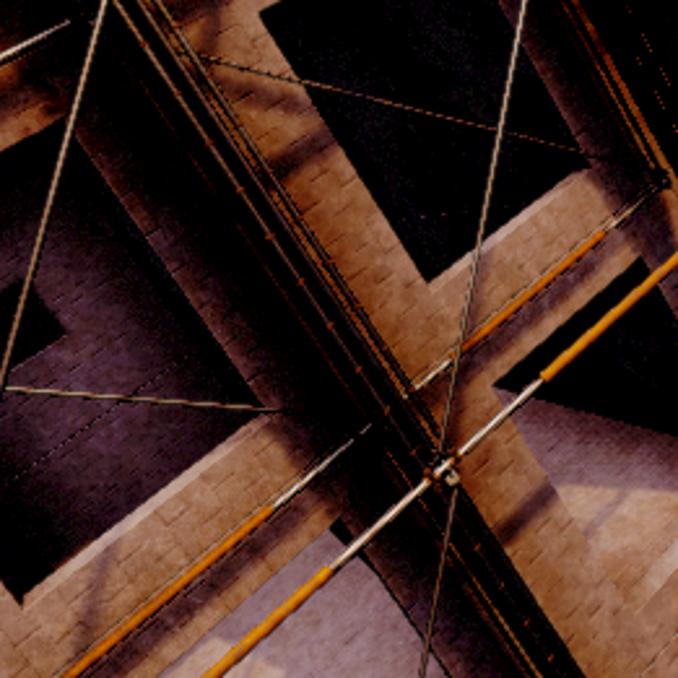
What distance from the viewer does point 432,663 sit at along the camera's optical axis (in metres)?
10.7

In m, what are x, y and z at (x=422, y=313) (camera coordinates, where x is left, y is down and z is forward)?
(-0.79, -0.28, 7.64)

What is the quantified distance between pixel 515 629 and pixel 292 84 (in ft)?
16.6

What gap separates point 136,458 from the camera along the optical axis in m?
14.9

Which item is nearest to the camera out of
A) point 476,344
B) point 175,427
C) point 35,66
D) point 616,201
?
point 35,66

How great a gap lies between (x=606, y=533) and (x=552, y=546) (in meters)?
2.70

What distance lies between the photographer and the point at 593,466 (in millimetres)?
11966

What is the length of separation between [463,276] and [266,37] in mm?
2802

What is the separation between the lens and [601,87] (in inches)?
307

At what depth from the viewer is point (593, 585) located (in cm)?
847

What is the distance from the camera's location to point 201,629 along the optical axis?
726 cm

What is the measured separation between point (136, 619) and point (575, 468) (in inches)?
287

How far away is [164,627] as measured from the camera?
717 centimetres

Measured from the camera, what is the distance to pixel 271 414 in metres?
7.28

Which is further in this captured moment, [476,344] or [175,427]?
[175,427]

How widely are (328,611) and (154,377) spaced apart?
482 centimetres

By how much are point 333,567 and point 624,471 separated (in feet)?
22.9

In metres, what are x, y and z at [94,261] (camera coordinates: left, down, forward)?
(3.97, -1.41, 14.41)

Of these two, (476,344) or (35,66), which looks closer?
(35,66)

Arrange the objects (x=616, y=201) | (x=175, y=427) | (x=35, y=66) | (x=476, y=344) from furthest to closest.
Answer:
(x=175, y=427) → (x=616, y=201) → (x=476, y=344) → (x=35, y=66)

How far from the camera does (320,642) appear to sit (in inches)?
497

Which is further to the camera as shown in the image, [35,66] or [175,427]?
[175,427]

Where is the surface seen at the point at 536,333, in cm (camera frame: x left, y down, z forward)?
(-196, -8, 804)
